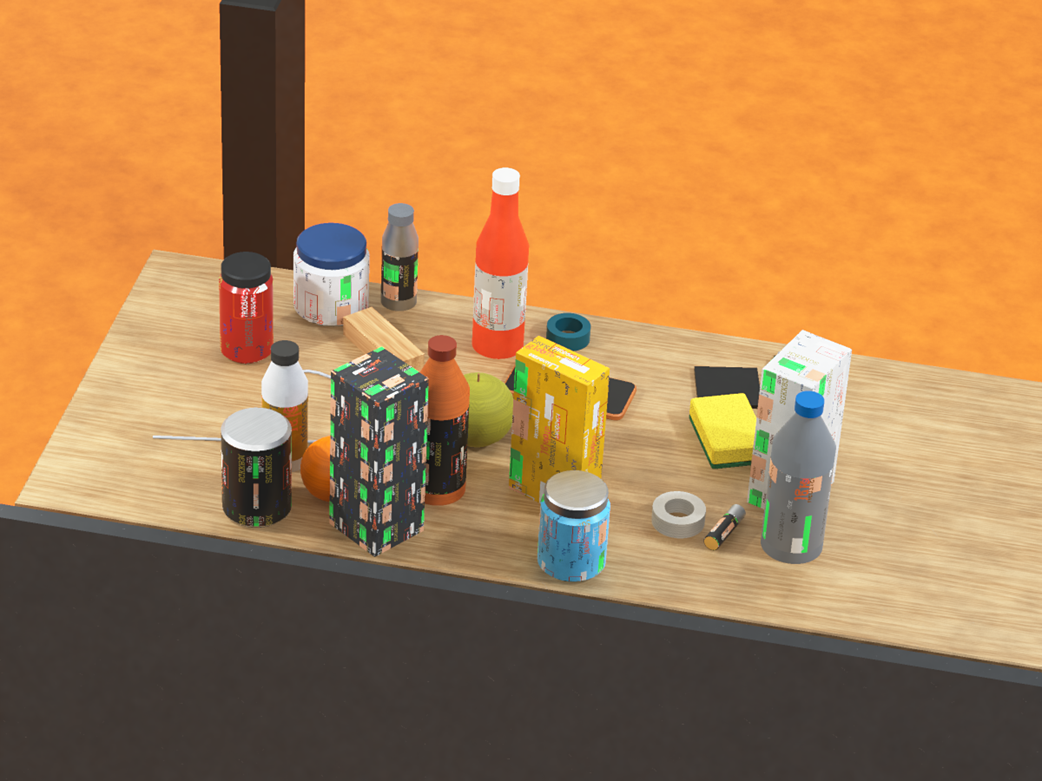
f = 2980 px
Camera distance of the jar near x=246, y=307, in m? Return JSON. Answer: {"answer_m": 3.35}
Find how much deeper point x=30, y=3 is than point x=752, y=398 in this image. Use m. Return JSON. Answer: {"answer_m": 2.37}
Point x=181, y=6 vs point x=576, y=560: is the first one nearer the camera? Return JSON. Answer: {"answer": false}
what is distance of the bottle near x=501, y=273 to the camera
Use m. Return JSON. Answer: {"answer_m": 3.36}
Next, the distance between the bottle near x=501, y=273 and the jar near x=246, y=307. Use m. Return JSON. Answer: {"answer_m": 0.29}
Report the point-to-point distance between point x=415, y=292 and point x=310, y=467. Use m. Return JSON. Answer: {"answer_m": 0.40}
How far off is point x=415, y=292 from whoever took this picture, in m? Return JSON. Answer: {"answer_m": 3.50}
